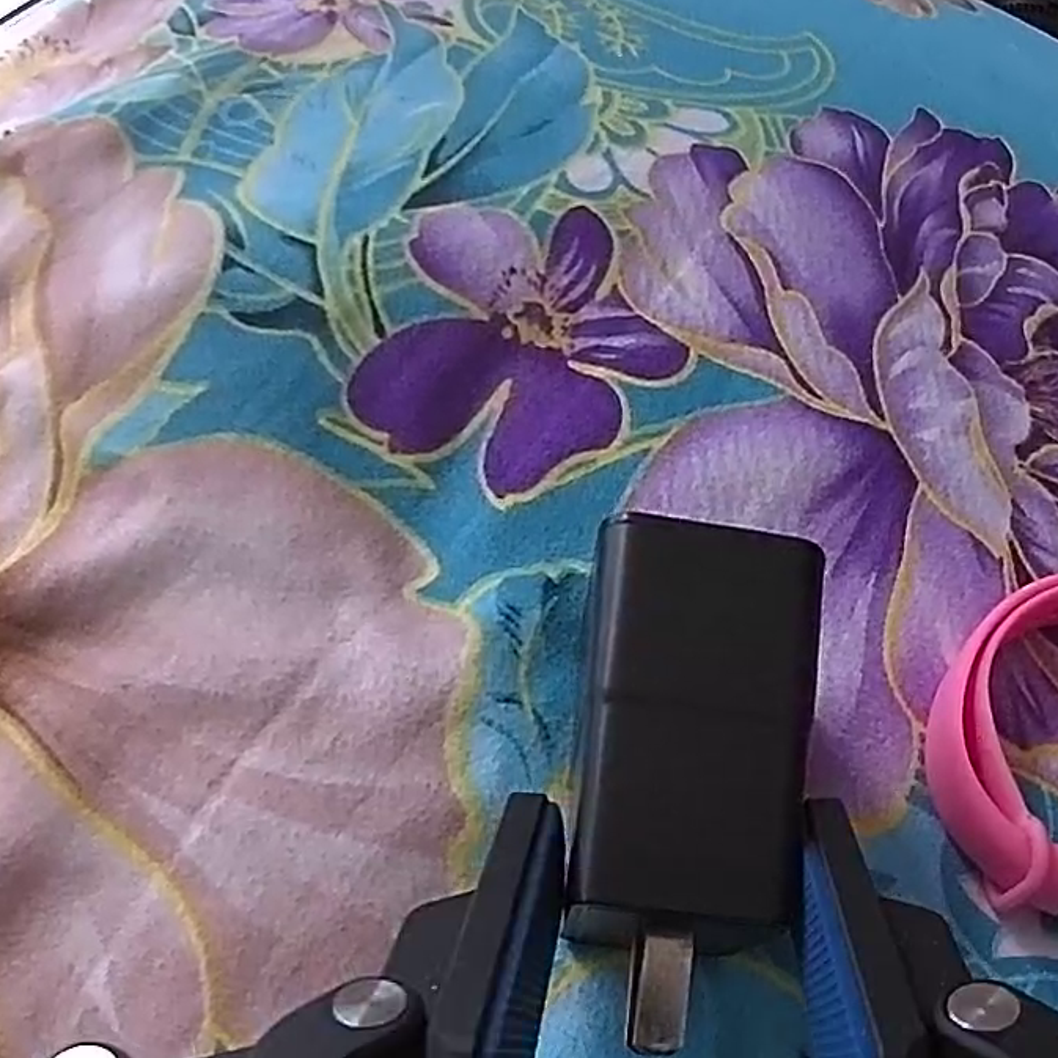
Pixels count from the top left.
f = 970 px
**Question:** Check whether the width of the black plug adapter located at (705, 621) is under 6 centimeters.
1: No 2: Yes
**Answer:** 2

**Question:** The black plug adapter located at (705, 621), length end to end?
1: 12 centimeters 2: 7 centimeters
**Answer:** 2

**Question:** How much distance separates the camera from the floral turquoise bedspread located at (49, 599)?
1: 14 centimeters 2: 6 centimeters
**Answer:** 1

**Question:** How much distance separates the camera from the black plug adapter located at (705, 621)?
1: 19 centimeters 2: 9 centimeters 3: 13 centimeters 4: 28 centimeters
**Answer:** 3

